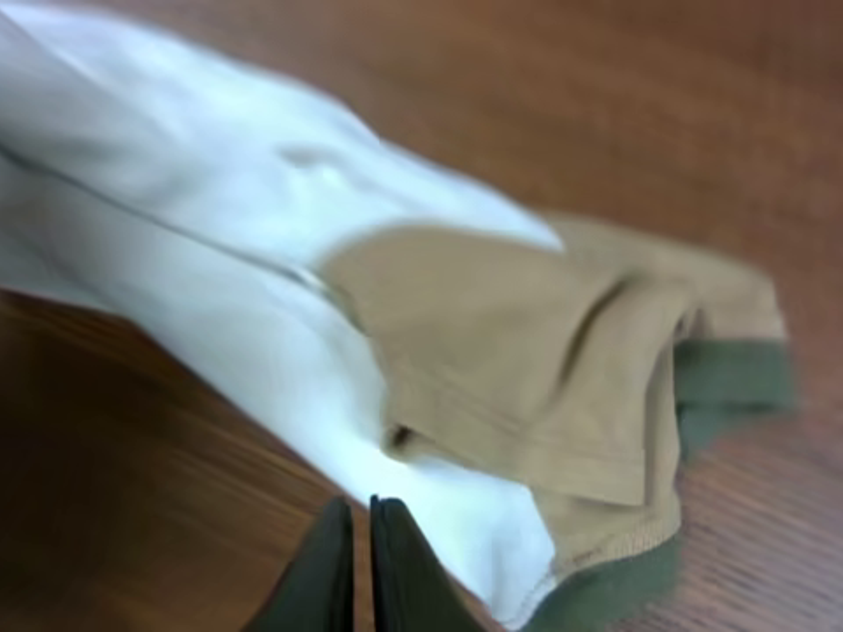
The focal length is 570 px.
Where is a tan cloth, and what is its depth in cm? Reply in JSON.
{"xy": [525, 334], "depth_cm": 14.9}
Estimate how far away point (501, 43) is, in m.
0.175
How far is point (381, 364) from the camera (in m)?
0.154
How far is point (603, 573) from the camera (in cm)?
14.4
